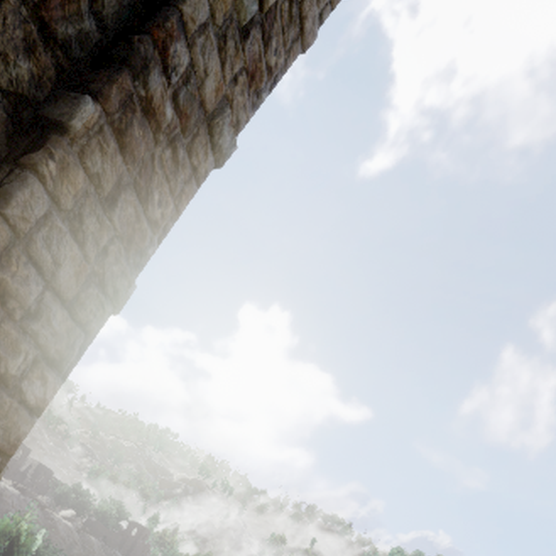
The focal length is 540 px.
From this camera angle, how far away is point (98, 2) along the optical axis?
3.68m

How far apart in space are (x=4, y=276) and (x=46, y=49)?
4.51 feet

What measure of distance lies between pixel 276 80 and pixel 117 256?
8.37ft

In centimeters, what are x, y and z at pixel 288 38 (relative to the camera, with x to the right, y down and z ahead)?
(4, -213, 551)

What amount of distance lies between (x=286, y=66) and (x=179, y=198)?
6.31 feet

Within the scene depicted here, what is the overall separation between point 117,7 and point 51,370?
8.01 feet

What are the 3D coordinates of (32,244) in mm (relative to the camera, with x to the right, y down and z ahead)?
(-1469, -188, 3156)

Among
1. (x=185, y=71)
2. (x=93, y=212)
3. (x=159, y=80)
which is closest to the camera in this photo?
(x=93, y=212)

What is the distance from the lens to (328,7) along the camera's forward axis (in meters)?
6.11

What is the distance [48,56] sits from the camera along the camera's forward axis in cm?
338

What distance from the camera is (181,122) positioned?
432 cm

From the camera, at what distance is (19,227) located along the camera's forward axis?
3.04m

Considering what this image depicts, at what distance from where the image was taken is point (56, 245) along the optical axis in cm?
334

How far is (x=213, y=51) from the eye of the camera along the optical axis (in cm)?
449

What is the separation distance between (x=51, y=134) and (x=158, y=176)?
101cm

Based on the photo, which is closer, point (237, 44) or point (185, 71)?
point (185, 71)

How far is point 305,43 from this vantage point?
5.80m

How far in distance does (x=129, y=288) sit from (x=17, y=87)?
1.53m

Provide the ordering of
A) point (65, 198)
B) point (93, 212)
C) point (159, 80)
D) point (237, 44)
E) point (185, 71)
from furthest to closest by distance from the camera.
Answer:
point (237, 44)
point (185, 71)
point (159, 80)
point (93, 212)
point (65, 198)

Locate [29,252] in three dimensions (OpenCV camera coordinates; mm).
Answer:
(-1487, -138, 3142)

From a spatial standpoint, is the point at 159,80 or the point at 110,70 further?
the point at 159,80

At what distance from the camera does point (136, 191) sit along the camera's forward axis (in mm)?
3971
